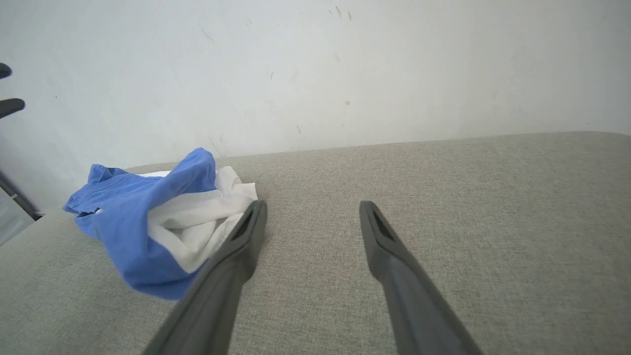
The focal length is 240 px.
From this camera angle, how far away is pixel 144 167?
572mm

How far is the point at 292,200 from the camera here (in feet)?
0.97

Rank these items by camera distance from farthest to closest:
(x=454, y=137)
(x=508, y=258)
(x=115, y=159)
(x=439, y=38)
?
(x=115, y=159), (x=454, y=137), (x=439, y=38), (x=508, y=258)

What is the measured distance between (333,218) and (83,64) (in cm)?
81.7

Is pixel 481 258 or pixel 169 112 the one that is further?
pixel 169 112

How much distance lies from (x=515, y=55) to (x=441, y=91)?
12.1 cm

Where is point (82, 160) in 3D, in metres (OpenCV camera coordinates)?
(-0.872, -0.056, 0.889)

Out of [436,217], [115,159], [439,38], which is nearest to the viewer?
[436,217]

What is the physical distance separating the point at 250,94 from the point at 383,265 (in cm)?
54.6

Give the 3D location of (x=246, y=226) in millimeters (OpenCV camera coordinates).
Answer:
(-26, 20, 93)

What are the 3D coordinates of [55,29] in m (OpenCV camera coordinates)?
(-0.669, -0.377, 0.585)

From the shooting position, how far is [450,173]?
28.4cm

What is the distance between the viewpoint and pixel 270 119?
58.0 centimetres

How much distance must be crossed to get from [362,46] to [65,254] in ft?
1.81

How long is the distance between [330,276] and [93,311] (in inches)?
9.13

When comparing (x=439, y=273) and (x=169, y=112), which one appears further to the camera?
(x=169, y=112)

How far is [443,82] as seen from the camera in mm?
439

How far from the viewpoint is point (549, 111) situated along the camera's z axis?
0.42 m

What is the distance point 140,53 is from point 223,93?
221 mm

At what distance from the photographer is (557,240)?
0.19 m

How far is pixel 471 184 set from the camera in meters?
0.26

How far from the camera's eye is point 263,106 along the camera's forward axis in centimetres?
56.3

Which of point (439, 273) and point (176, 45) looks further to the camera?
point (176, 45)
